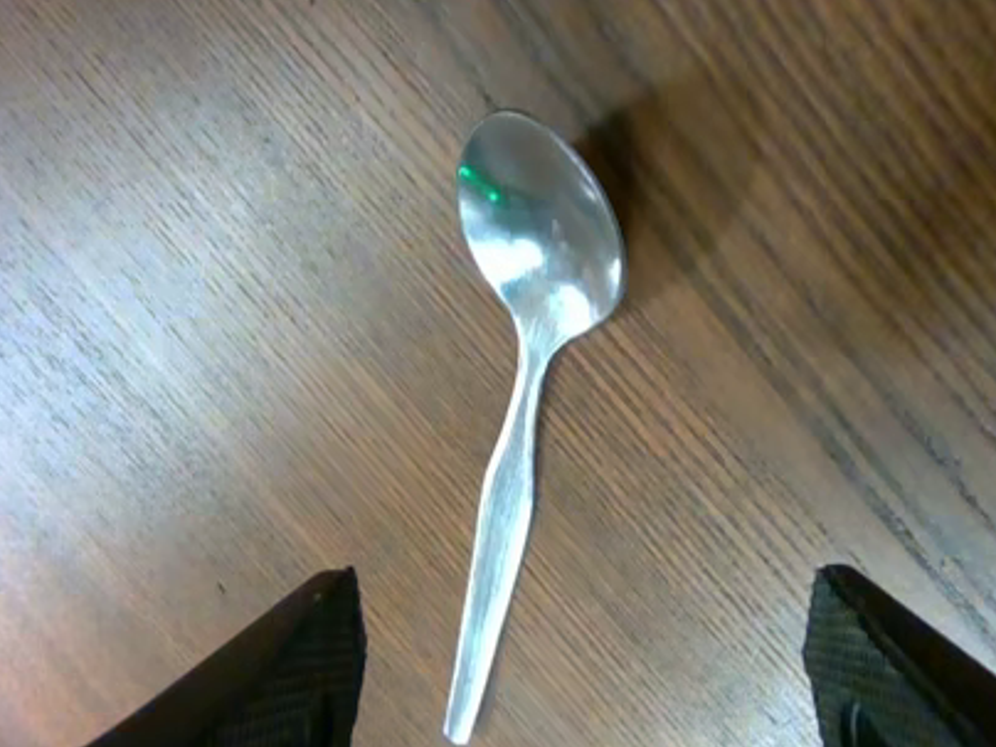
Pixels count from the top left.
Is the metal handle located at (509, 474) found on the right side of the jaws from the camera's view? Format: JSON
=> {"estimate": false}
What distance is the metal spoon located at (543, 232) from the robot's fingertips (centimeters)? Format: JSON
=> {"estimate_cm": 4.8}
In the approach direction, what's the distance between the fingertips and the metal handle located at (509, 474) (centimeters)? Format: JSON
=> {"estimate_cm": 4.6}
